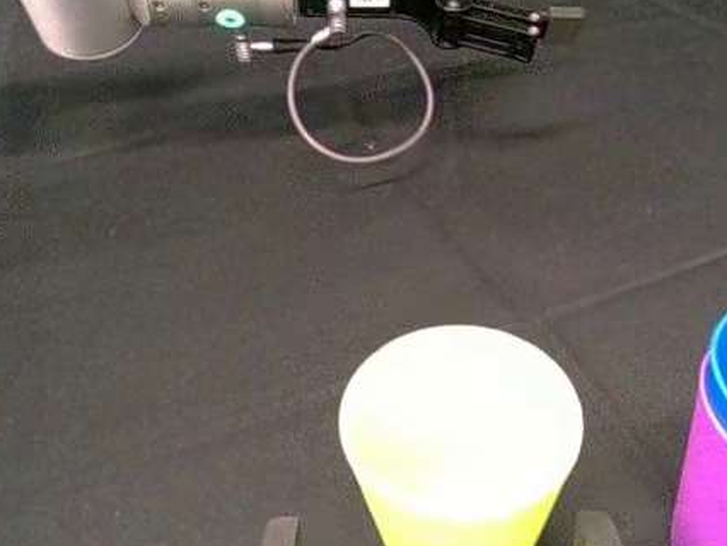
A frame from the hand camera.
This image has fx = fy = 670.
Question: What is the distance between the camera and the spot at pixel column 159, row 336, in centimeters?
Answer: It's 32.5 cm away.

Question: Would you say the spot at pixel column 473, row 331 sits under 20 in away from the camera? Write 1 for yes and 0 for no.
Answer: 1

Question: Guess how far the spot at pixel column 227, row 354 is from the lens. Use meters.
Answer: About 0.312 m.

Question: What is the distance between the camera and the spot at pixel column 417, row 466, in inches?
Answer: 7.9 in from the camera.

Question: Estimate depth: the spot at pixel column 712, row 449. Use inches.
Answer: The camera is 6.7 in from the spot at pixel column 712, row 449.

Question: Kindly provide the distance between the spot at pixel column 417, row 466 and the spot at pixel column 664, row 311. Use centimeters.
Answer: Close to 17.0 cm.

